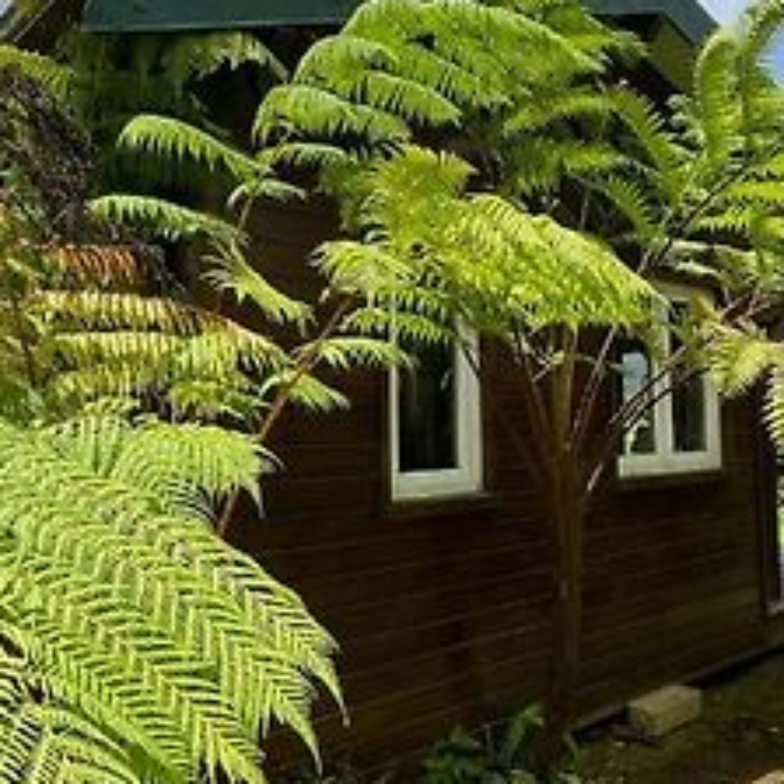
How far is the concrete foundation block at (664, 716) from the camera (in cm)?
479.9
